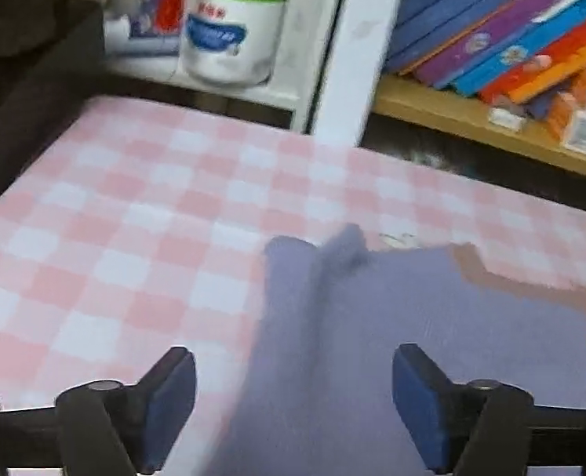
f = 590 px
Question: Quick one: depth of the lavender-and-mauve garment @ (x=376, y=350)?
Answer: approximately 0.267 m

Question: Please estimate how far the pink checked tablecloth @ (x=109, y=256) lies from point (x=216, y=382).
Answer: approximately 0.094 m

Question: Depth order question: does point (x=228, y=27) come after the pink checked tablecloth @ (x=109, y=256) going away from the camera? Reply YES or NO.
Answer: YES

